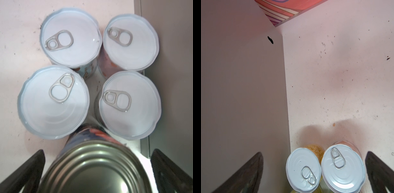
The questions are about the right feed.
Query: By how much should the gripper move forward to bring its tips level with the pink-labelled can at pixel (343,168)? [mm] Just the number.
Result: 53
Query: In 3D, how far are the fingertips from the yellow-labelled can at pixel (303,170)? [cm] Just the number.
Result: 14.7
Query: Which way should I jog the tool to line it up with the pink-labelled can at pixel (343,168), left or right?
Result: right
